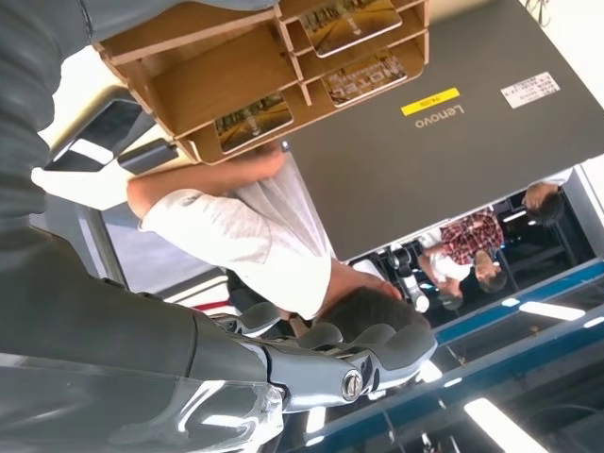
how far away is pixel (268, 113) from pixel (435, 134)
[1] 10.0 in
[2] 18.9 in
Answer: [1] 10.0 in
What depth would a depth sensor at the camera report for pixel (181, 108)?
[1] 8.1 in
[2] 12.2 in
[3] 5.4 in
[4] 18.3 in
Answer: [2] 12.2 in
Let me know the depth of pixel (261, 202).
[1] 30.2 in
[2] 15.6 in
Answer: [1] 30.2 in
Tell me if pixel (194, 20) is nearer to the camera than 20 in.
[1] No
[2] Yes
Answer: [2] Yes
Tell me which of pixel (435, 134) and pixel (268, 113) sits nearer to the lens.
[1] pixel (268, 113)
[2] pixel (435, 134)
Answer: [1] pixel (268, 113)
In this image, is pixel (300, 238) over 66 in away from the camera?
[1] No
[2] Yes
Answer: [1] No
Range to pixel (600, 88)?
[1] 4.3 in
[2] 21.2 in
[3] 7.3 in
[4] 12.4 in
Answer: [2] 21.2 in
